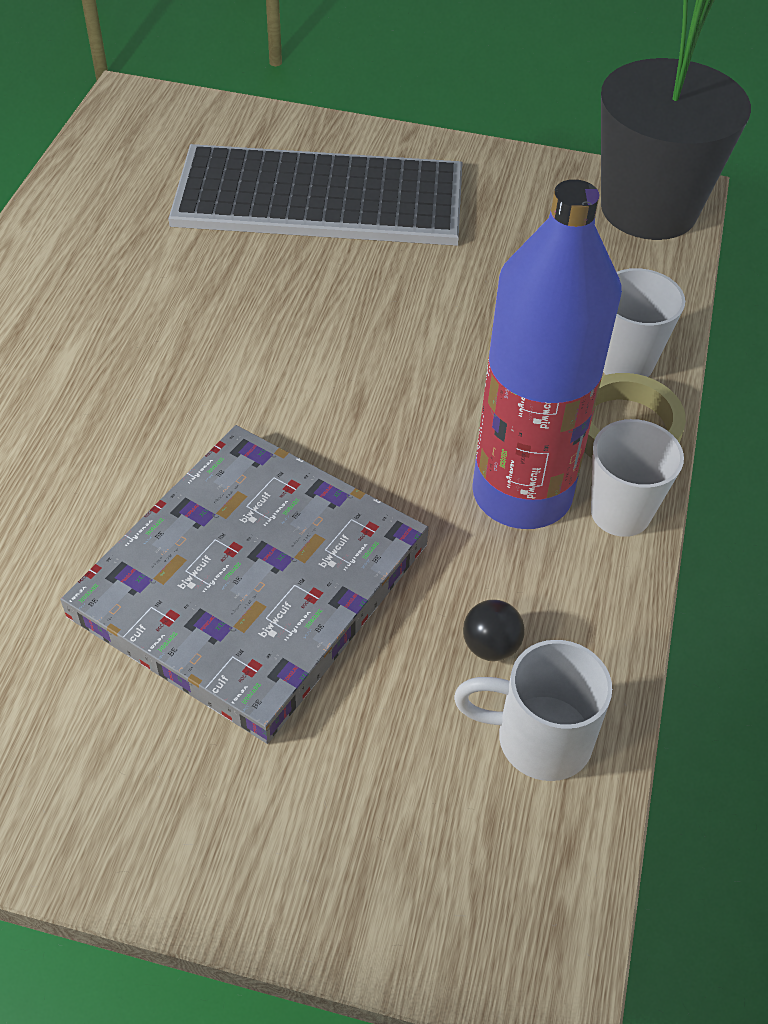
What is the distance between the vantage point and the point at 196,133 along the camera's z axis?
4.428 feet

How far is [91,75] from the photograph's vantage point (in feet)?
8.55

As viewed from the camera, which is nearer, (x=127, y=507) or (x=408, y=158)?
(x=127, y=507)

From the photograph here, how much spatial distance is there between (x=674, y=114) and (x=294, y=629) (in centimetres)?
64.4

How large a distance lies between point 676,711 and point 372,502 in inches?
33.34

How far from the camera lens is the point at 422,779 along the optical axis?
34.13 inches

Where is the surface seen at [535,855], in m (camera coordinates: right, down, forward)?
(0.106, 0.240, 0.833)

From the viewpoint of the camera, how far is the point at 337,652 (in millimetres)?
923

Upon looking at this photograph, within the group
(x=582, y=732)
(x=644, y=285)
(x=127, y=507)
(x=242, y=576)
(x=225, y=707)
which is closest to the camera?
(x=582, y=732)

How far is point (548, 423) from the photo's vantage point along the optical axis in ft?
2.98

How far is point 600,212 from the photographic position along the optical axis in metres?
1.28

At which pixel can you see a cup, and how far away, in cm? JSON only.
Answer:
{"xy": [636, 464], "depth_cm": 101.3}

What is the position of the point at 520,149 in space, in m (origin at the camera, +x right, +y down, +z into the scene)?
(0.154, -0.409, 1.345)

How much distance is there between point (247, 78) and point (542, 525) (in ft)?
6.29

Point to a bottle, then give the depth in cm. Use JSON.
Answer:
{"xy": [545, 364], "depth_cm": 85.9}

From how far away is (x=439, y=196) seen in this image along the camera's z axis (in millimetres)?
1262

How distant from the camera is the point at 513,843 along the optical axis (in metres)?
0.84

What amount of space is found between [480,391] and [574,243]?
0.32 meters

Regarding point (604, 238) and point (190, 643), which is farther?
point (604, 238)
